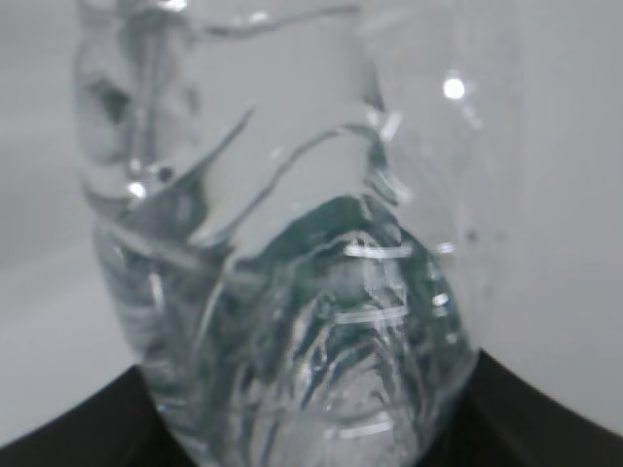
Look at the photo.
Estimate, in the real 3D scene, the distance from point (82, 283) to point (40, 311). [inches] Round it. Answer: Approximately 1in
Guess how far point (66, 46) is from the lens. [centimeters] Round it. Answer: Approximately 26cm
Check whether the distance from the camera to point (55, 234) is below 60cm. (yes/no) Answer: Yes
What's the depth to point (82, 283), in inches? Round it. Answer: Approximately 11in
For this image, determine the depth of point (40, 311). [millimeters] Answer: Approximately 272mm
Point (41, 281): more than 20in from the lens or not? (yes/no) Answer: No
